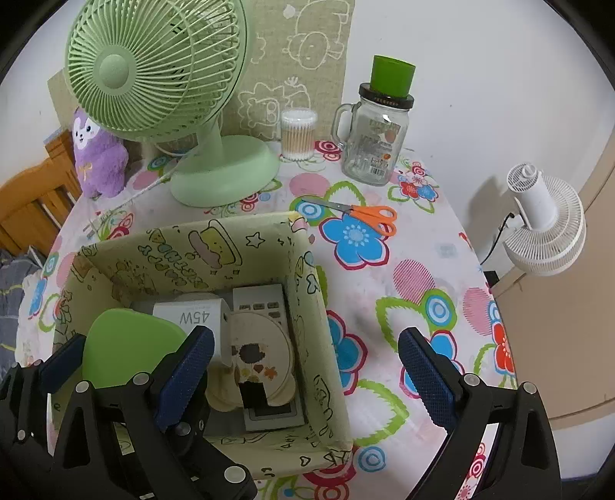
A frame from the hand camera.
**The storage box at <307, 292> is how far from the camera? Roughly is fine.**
0.13m

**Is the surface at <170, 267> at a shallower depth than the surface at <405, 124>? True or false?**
true

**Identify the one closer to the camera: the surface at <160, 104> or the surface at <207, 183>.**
the surface at <160, 104>

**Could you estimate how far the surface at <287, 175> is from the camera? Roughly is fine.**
0.33m

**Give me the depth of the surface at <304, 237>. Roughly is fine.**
0.15m

